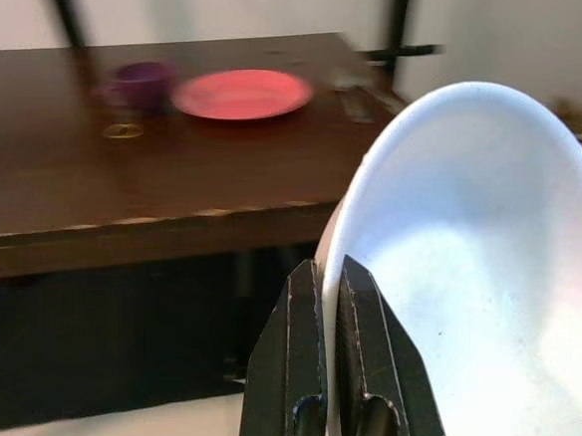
How far does the camera sit from the bowl at (476, 266)? I need it in inches. Digits only.
6
Distance of the point at (415, 234) from camera < 7 in? Reply YES or NO.
YES
Which is farther away in this picture, the point at (35, 226) or the point at (258, 63)?
point at (258, 63)
Estimate how far the point at (258, 378) lies from the bowl at (476, 266) in the physical scene. I need it in inches. Digits only.
4
Next, the distance between the point at (415, 234) and the point at (547, 189). I need it in inches. Digits only.
2
Need to know the nearer one: the point at (113, 243) or the point at (270, 54).
point at (113, 243)
Tell me the distance from the viewpoint to the point at (547, 189). I need it in inches. Digits only.
6
